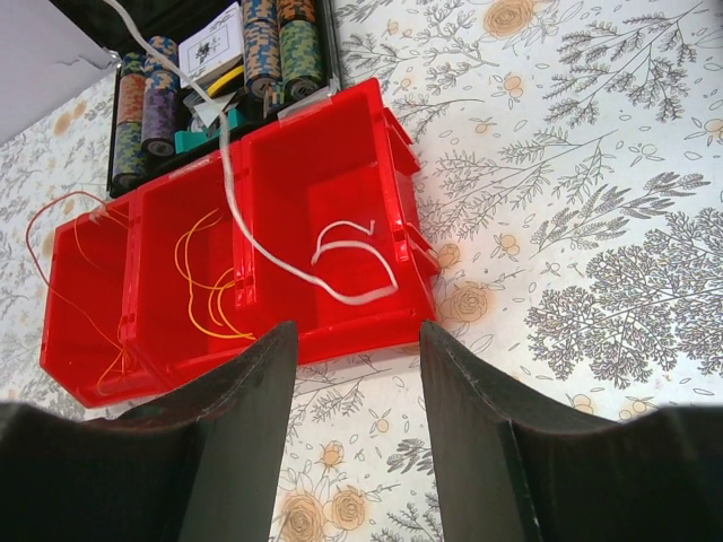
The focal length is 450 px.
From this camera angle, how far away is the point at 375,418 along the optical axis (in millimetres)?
326

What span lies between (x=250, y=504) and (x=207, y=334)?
1.149ft

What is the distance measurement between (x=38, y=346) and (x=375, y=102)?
52.0cm

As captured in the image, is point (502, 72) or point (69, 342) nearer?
point (502, 72)

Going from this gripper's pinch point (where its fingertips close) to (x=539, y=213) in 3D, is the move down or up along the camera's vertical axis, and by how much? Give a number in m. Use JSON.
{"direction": "up", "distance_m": 0.063}

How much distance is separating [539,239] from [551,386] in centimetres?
9.8

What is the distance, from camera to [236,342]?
1.308 feet

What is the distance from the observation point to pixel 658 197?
279 millimetres

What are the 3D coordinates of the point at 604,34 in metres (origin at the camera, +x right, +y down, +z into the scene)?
(0.178, -0.177, 0.321)

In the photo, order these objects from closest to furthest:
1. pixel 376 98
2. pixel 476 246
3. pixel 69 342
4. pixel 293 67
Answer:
1. pixel 376 98
2. pixel 476 246
3. pixel 293 67
4. pixel 69 342

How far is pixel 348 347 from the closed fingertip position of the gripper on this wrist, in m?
0.168

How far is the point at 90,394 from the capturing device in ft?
1.359

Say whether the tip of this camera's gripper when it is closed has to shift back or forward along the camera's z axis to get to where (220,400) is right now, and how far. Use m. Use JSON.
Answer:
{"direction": "back", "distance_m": 0.068}

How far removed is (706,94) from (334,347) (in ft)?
0.965

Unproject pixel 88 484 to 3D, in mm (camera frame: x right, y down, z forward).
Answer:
(-27, 20, 43)

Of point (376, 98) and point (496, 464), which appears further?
point (376, 98)

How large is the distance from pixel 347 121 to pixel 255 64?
0.498 feet

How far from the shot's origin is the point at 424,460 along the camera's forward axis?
30.4 cm

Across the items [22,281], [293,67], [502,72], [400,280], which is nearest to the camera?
[400,280]

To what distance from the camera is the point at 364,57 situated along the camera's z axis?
16.61 inches

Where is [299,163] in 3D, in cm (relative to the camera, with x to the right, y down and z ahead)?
(-5.1, -9.4, 36.8)

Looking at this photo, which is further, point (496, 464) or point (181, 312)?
point (181, 312)

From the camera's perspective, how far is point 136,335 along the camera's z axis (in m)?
0.349

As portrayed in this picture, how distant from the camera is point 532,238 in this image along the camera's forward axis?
1.009 feet

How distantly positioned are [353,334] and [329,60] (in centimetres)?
25.1

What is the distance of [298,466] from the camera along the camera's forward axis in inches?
13.56

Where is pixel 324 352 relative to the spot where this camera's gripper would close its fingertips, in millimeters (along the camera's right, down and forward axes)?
(-25, 36, 172)
